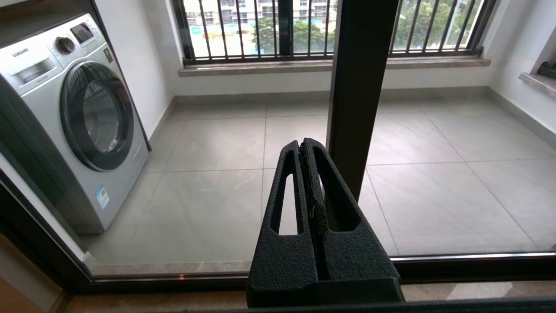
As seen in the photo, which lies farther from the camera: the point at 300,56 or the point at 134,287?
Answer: the point at 300,56
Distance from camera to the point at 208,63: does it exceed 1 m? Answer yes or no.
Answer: yes
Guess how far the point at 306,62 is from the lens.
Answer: 2.06 m
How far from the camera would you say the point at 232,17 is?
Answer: 1.98 m
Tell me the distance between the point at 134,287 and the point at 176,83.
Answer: 1.47 m
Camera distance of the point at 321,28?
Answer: 2.01 m
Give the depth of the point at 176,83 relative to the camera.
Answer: 2.09 m
